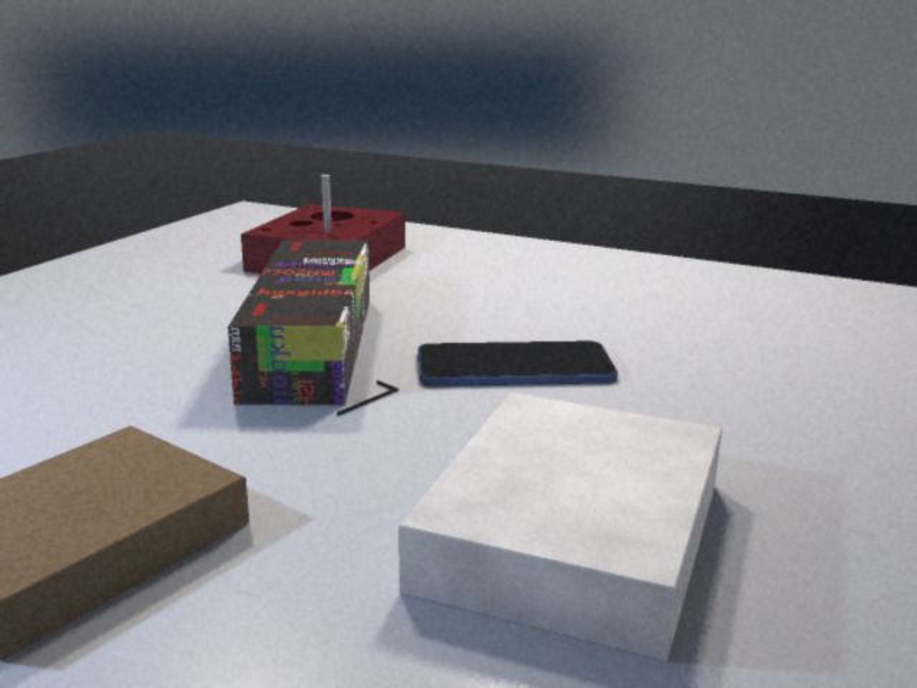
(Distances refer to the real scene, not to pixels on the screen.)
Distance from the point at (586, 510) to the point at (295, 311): 0.314 meters
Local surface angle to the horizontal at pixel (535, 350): 0 deg
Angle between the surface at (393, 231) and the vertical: 0 deg
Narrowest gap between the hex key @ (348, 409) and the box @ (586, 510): 0.122 meters
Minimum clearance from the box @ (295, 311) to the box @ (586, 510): 0.136 meters
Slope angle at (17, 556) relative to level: 0 deg
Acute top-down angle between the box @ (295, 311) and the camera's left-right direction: 89 deg
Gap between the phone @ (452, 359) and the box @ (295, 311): 0.052 meters
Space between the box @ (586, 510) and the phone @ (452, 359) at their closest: 0.104 meters
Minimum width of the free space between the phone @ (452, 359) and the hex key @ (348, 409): 0.021 meters
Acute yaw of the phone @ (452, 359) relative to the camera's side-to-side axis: 4 deg
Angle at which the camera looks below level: 21 deg
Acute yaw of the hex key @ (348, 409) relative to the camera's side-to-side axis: 48 deg
